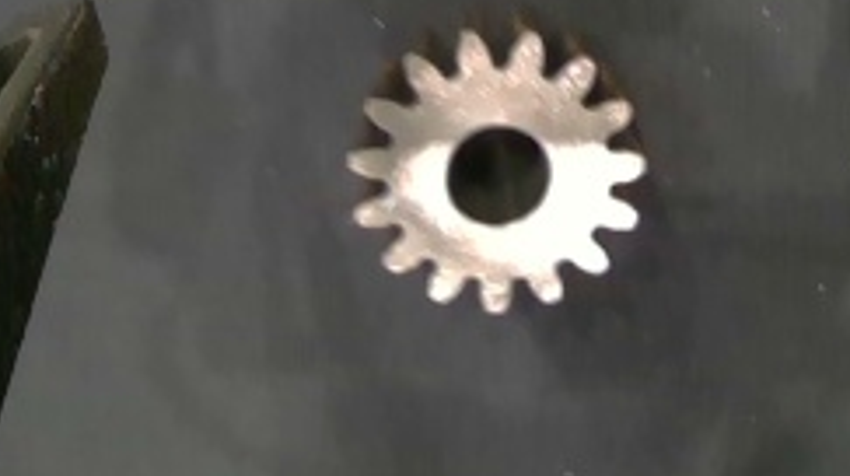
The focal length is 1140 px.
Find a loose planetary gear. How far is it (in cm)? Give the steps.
Location: (501, 173)
Edge pixels: (367, 147), (615, 191)
Size in pixels = sqrt((615 - 367)^2 + (191 - 147)^2) = 252 px
Actual size ≈ 3.9 cm
Distance = focal length * actual size / size in pixels = 1140 * 3.9 / 252 = 17.6 cm
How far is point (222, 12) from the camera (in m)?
0.185
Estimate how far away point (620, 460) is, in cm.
20.4
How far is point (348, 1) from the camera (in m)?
0.185
